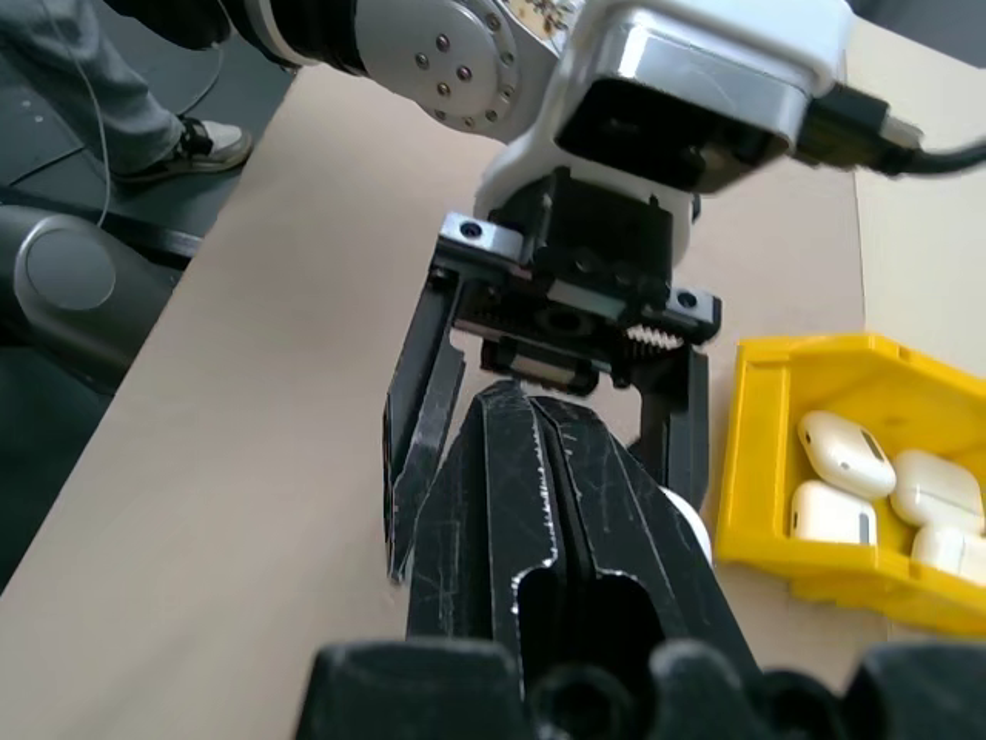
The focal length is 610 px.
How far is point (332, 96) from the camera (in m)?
0.352
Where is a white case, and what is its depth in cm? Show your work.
Position in the image: (848, 458)
Edges: (799, 431), (895, 480)
Apparent size = √((895 − 799)² + (480 − 431)²) = 108 px
Physical size ≈ 5.2 cm
Distance from the camera = focal length × physical size / apparent size = 610 × 5.2 / 108 = 29.4 cm
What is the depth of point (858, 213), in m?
0.438
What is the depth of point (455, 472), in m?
0.070
